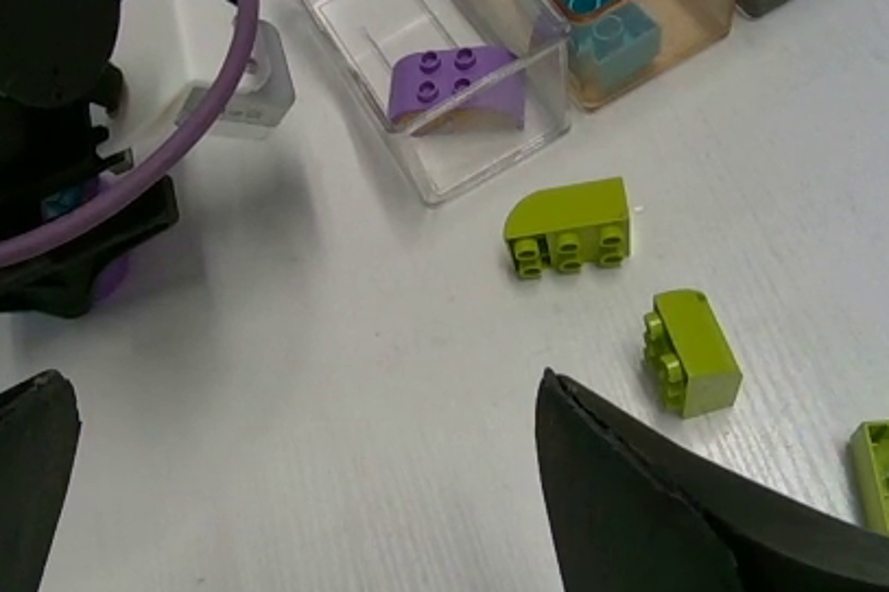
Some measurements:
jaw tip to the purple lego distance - 27 cm
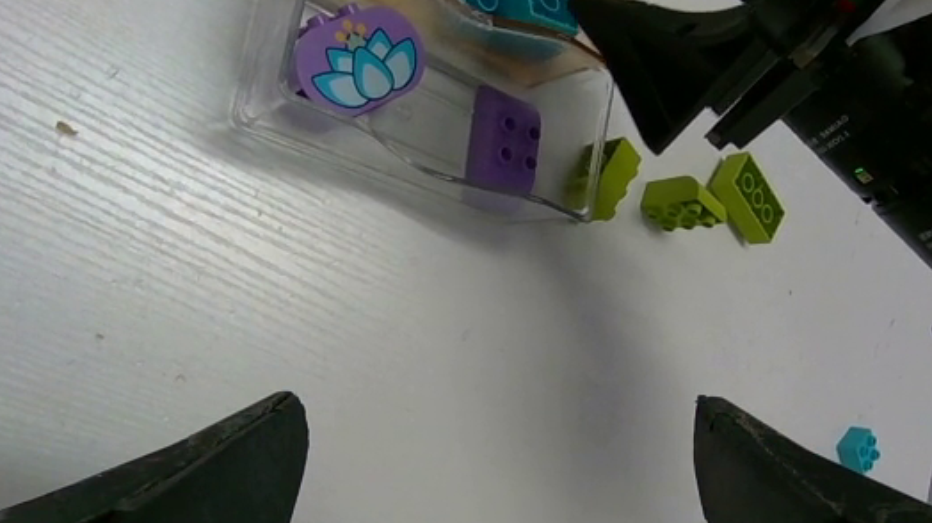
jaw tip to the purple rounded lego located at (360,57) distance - 21 cm
